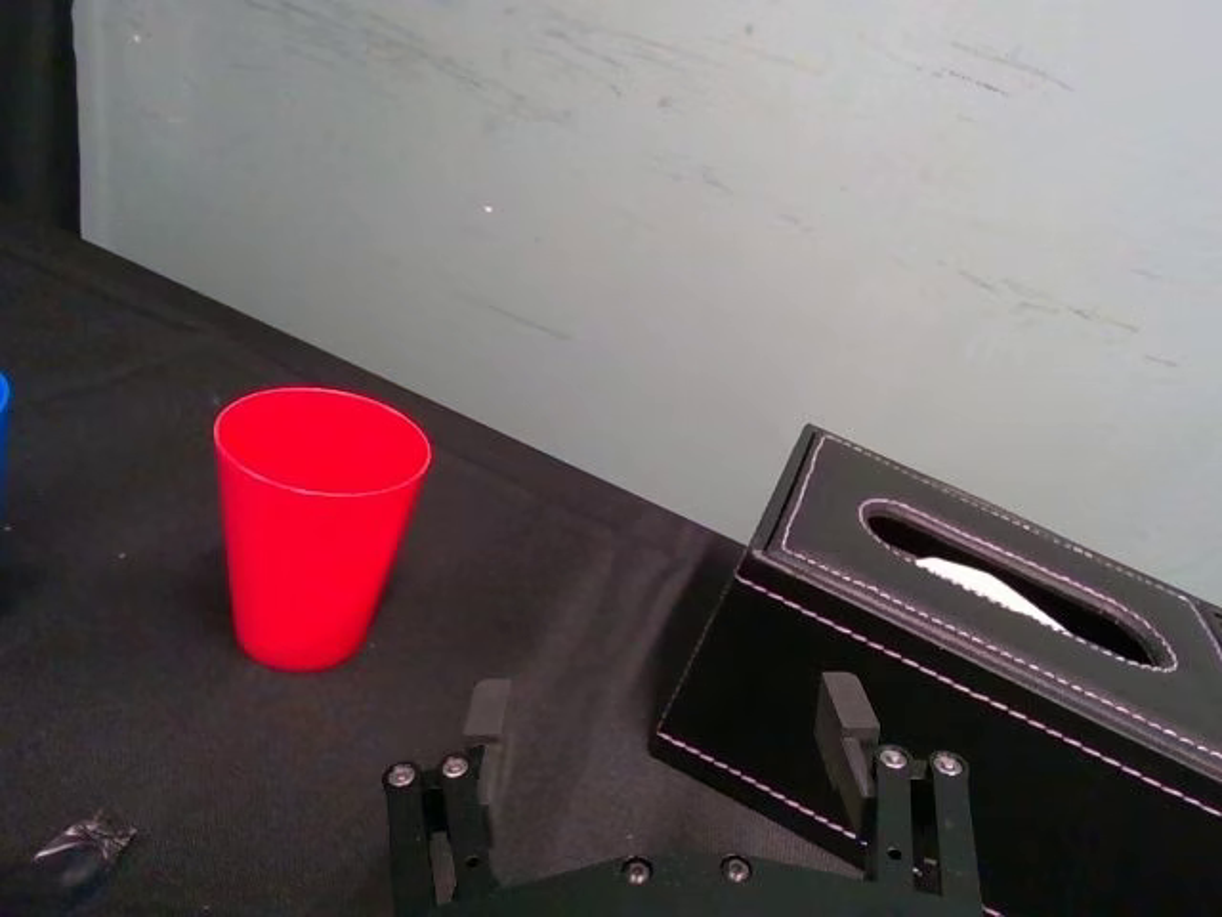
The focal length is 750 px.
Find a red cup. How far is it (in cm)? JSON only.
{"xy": [325, 467], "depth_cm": 27.2}
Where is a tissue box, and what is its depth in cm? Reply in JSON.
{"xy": [1083, 725], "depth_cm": 21.3}
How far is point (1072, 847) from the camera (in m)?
0.230
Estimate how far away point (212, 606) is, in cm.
26.8
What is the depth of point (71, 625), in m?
0.243
